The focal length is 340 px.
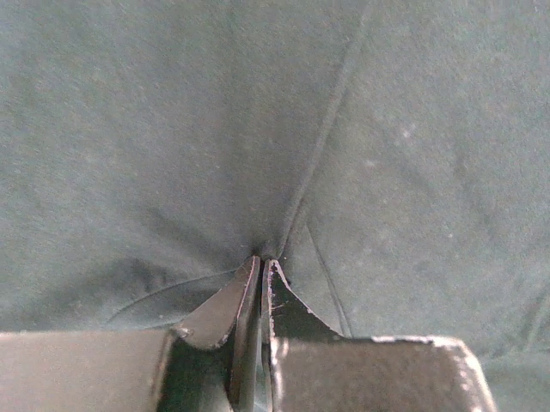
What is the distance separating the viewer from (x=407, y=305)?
19.4 centimetres

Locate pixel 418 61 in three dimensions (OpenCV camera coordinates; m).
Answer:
(0.053, -0.057, 0.128)

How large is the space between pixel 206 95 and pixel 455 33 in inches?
3.81

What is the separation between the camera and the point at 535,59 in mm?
131

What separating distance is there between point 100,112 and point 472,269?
0.20m

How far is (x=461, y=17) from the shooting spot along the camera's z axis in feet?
0.40

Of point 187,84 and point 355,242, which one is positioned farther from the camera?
point 355,242

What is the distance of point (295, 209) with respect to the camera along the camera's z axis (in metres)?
0.16

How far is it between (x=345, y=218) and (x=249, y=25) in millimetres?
93

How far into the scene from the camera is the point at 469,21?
12.2cm

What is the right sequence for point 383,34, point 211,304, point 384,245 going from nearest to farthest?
point 211,304, point 383,34, point 384,245

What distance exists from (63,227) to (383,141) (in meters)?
0.15

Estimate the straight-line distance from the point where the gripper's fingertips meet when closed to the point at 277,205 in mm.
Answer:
28

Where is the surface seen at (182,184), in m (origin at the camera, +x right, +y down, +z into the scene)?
(-0.043, -0.011, 0.147)

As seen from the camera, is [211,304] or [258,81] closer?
[211,304]

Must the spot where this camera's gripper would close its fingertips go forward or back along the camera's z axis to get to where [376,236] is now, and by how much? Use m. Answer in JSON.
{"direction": "forward", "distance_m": 0.020}

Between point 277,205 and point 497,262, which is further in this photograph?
point 497,262

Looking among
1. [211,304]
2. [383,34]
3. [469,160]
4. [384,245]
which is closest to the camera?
[211,304]

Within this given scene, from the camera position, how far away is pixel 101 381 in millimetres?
31

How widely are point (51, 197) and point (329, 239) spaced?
129 millimetres

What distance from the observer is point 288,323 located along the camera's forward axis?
0.08 meters

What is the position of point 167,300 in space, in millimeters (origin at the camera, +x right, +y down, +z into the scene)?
(-61, 50, 180)

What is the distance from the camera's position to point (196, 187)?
0.487 feet

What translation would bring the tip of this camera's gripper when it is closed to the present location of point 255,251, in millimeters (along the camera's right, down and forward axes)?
(-4, -3, 19)

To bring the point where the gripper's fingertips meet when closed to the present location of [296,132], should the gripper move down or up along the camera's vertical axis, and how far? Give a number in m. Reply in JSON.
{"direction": "up", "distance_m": 0.056}

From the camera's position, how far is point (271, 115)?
0.14 m

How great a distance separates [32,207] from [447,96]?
18.5 centimetres
